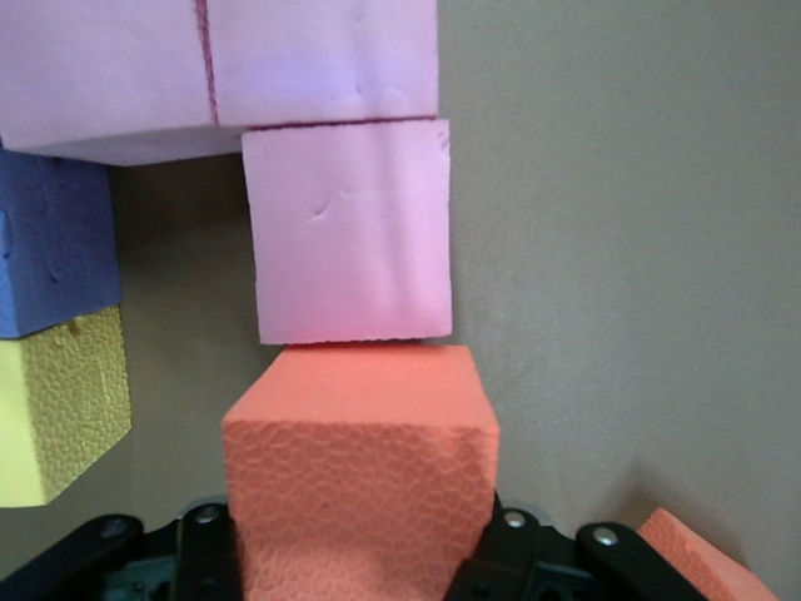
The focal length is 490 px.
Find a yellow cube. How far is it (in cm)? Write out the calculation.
Location: (65, 401)
Opposite edges: (65, 322), (65, 488)
Size in the image = 488 − 322 = 166 px
True size ≈ 6.0 cm
Distance = focal length × true size / size in the image = 490 × 6.0 / 166 = 17.7 cm
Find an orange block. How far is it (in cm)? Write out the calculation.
Location: (363, 445)
Opposite edges: (227, 472), (496, 472)
Size in the image = 496 − 227 = 269 px
True size ≈ 5.9 cm
Distance = focal length × true size / size in the image = 490 × 5.9 / 269 = 10.7 cm
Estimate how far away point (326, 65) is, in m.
0.131
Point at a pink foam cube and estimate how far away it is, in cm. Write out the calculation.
Location: (348, 199)
Opposite edges: (345, 126), (357, 339)
Size in the image = √((357 − 345)² + (339 − 126)²) = 213 px
True size ≈ 6.1 cm
Distance = focal length × true size / size in the image = 490 × 6.1 / 213 = 14.0 cm
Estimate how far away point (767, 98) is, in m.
0.189
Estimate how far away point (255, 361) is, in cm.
21.2
